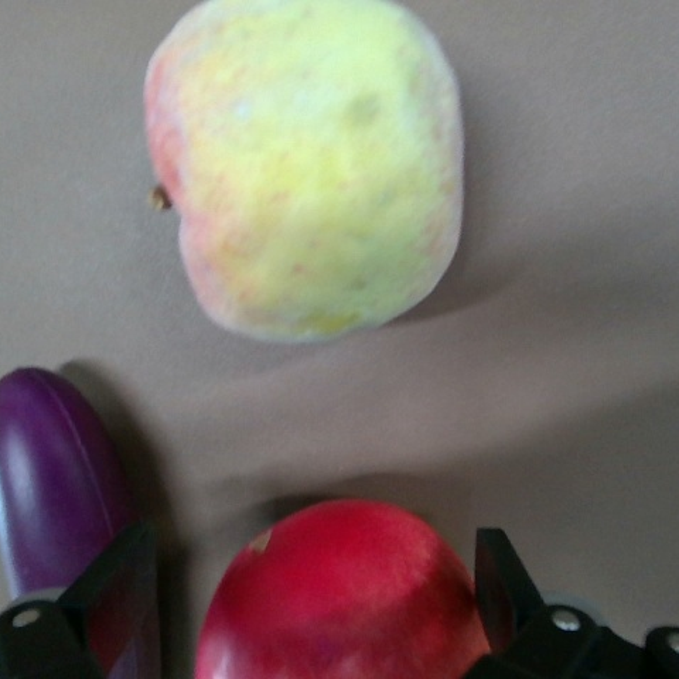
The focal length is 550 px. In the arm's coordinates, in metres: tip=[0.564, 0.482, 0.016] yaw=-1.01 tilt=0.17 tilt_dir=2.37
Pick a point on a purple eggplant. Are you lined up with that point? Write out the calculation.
Purple eggplant: pixel (50, 467)
Where the gripper would land: (319, 540)
Error right in the image ≈ -0.081 m
Error up in the image ≈ 0.022 m
Image right, in the arm's axes = (cos(yaw), sin(yaw)) = (cos(-1.01), sin(-1.01)) = (0.532, -0.847)
Image up, in the arm's axes = (-sin(yaw), cos(yaw)) = (0.847, 0.532)
Move = error right × image right + error up × image up = -0.081 × (0.532, -0.847) + 0.022 × (0.847, 0.532) = (-0.024, 0.080) m
Goal = tip + move = (0.564, 0.482) + (-0.024, 0.080) = (0.540, 0.562) m
Distance to move = √((-0.024)² + 0.080²) = 0.084 m
Lined up (within 0.02 m)? 0.084 ≥ 0.02, so no
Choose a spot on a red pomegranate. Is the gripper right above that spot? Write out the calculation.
Red pomegranate: pixel (337, 594)
Where the gripper would land: (319, 540)
Error right in the image ≈ 0.011 m
Error up in the image ≈ 0.004 m
Image right, in the arm's axes = (cos(yaw), sin(yaw)) = (cos(-1.01), sin(-1.01)) = (0.532, -0.847)
Image up, in the arm's axes = (-sin(yaw), cos(yaw)) = (0.847, 0.532)
Move = error right × image right + error up × image up = 0.011 × (0.532, -0.847) + 0.004 × (0.847, 0.532) = (0.009, -0.007) m
Goal = tip + move = (0.564, 0.482) + (0.009, -0.007) = (0.573, 0.475) m
Distance to move = √(0.009² + (-0.007)²) = 0.011 m
Lined up (within 0.02 m)? 0.011 < 0.02, so yes
